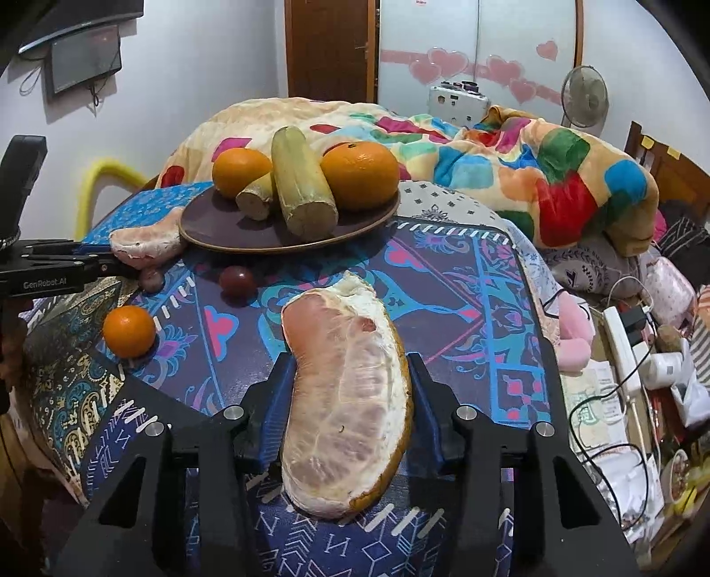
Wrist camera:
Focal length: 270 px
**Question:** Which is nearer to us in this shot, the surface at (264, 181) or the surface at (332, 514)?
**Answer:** The surface at (332, 514).

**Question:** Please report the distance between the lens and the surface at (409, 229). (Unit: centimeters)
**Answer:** 21.2 cm.

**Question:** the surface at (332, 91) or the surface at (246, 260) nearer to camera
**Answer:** The surface at (246, 260).

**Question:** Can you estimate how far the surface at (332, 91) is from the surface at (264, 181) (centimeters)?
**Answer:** 258.6 cm.

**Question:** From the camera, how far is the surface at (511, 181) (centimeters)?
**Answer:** 40.9 cm.

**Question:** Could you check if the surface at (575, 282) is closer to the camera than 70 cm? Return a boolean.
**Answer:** True

